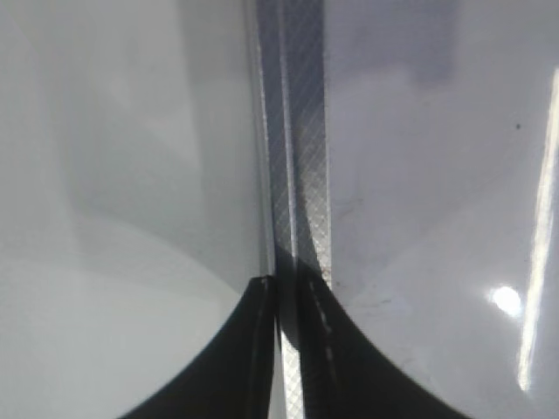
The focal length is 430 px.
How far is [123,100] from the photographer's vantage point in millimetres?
115

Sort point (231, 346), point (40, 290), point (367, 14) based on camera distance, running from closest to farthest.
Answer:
point (231, 346)
point (367, 14)
point (40, 290)

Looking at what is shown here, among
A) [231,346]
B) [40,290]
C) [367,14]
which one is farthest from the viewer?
[40,290]

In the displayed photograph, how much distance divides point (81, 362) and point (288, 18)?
4.73 inches

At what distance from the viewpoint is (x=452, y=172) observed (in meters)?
0.12

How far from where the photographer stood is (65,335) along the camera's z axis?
133 mm

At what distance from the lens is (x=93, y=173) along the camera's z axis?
0.393 feet

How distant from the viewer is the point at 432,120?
0.383 ft

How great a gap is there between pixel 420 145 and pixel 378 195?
0.70 inches

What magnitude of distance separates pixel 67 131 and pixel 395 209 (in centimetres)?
9.2

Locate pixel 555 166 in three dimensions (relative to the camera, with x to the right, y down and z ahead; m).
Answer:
(0.082, -0.009, 0.129)

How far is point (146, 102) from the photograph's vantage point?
117 mm

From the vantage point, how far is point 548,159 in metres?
0.13

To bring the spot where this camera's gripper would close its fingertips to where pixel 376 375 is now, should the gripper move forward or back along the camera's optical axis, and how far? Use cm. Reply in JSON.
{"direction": "back", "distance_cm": 4.8}

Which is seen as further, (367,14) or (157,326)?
(157,326)

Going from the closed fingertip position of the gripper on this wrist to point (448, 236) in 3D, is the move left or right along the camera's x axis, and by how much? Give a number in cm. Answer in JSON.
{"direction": "right", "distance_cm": 4.7}

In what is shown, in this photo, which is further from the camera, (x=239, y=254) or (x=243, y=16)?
(x=239, y=254)

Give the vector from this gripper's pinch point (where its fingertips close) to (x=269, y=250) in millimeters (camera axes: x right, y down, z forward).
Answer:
(-6, -19, 2)

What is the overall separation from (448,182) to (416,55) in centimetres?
3.7

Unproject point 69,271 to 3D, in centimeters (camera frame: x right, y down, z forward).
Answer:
(-6.2, 2.2, 12.7)

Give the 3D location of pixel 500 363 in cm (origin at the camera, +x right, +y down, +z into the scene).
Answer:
(7.5, 5.7, 14.7)

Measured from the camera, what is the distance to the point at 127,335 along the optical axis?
0.14 m

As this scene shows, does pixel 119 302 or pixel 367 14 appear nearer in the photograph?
pixel 367 14

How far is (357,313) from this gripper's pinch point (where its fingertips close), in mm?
24

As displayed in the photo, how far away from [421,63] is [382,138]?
2.1 cm

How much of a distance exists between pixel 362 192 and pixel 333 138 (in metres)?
0.02

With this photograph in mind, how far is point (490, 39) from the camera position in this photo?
11.3 cm
